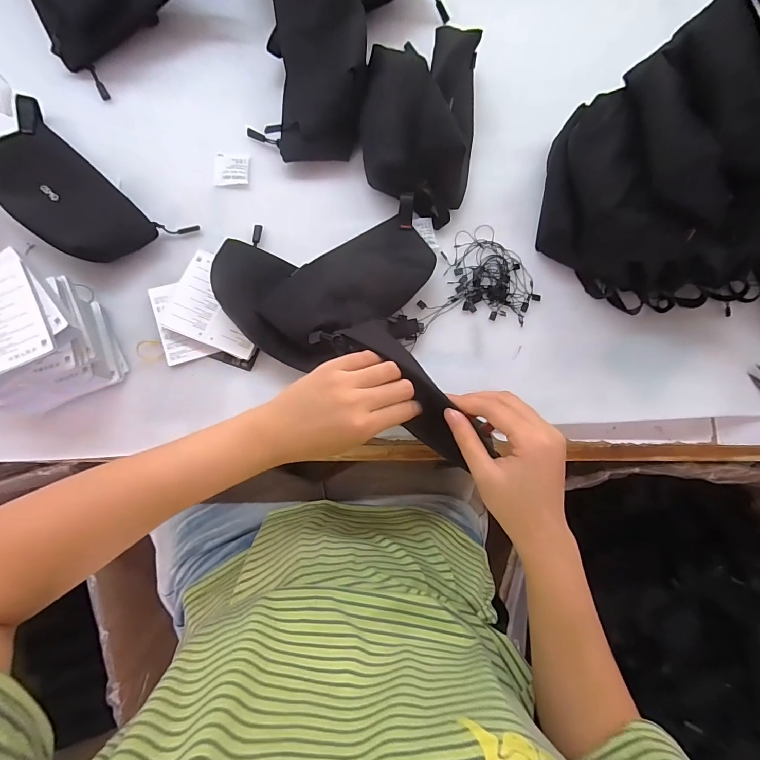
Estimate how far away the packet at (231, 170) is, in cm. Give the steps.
Opposite edges: (214, 170), (249, 170)
Real size ~ 4.2 cm
Size in pixels = 249 - 214 = 35 px
Focal length ~ 380 px
Distance from the camera = focal length * real size / size in pixels = 380 * 4.2 / 35 = 45.6 cm
